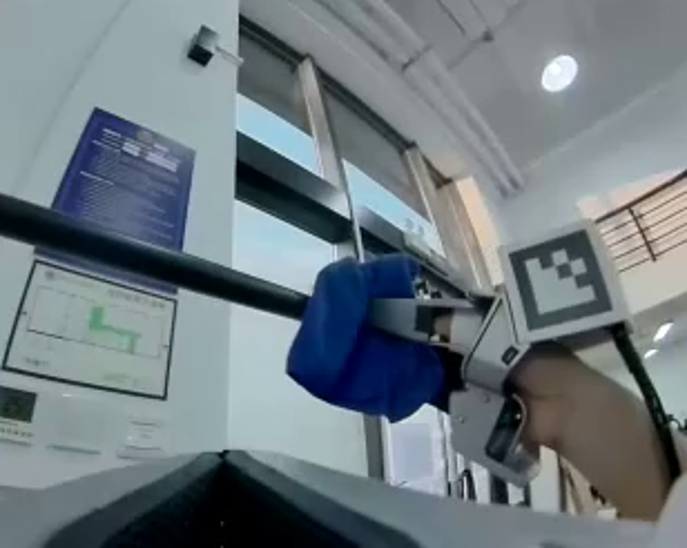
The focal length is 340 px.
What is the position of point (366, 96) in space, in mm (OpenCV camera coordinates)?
(317, -1817, 3412)

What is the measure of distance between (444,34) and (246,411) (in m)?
4.595

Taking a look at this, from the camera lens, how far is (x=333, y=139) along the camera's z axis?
7.414 feet

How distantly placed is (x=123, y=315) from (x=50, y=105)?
0.555 m

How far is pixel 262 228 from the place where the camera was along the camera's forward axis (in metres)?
1.515

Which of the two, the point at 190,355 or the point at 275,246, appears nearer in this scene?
the point at 190,355

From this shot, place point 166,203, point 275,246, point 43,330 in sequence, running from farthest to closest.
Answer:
point 275,246 > point 166,203 > point 43,330

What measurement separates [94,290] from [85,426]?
247 mm

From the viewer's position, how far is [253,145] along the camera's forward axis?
1.488 metres

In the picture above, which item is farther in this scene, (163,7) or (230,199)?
(163,7)

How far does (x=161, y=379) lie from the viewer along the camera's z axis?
0.533 meters

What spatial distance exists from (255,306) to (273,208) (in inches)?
55.04

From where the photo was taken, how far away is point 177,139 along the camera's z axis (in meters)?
0.809

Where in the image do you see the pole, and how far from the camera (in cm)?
(45, 230), 13.9 cm

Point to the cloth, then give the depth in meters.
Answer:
(357, 339), 0.277 meters

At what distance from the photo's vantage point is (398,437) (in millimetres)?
1618

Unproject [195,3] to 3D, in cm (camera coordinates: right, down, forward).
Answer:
(-59.2, -131.6, 126.1)

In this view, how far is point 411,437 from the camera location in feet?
5.617

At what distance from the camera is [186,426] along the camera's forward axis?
541 mm
